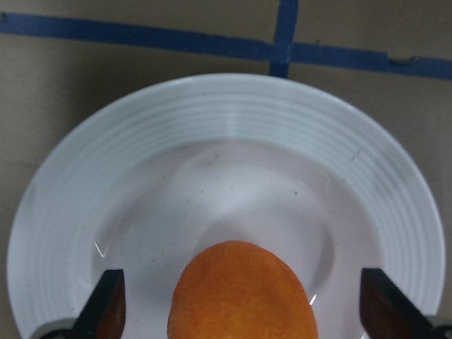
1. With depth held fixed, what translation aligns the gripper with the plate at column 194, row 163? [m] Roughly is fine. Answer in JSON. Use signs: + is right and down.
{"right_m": -0.02, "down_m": -0.04}
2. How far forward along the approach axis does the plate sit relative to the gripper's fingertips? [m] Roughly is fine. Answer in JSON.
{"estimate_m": 0.04}
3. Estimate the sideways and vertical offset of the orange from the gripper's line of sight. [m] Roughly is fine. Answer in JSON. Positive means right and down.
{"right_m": 0.00, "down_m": 0.01}
